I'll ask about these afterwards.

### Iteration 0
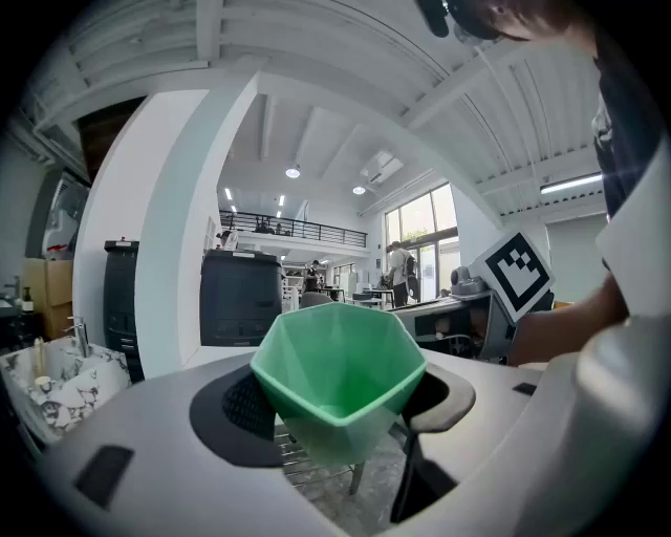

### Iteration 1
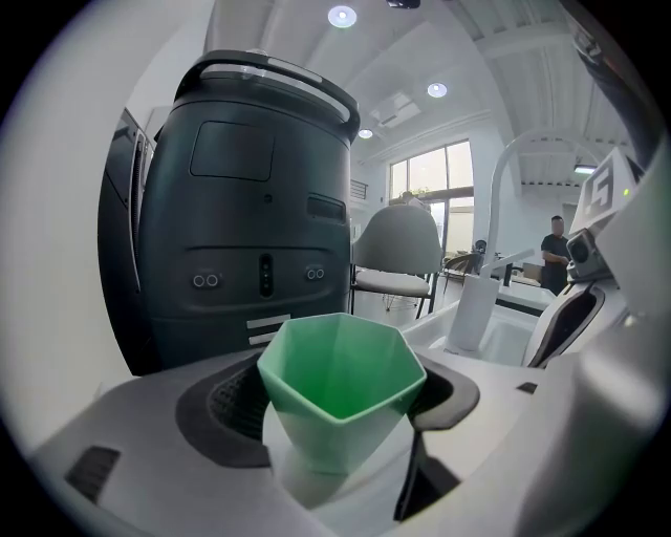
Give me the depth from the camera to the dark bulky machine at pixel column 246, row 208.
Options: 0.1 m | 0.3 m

0.3 m

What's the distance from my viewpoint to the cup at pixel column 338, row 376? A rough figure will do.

0.1 m

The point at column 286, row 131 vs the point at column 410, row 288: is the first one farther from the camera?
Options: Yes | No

No

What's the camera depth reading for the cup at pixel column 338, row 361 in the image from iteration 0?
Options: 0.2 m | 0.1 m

0.1 m

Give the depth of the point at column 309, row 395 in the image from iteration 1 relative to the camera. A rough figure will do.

0.1 m

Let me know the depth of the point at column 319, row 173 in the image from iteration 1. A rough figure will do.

0.3 m

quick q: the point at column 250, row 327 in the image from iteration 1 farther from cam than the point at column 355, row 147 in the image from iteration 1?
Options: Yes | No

No

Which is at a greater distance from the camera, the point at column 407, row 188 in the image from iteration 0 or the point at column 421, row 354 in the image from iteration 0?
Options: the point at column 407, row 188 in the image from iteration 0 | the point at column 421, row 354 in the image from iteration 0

the point at column 407, row 188 in the image from iteration 0

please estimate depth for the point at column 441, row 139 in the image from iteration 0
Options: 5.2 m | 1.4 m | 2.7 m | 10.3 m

1.4 m

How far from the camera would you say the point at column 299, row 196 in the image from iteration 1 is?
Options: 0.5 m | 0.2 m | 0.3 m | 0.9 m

0.3 m

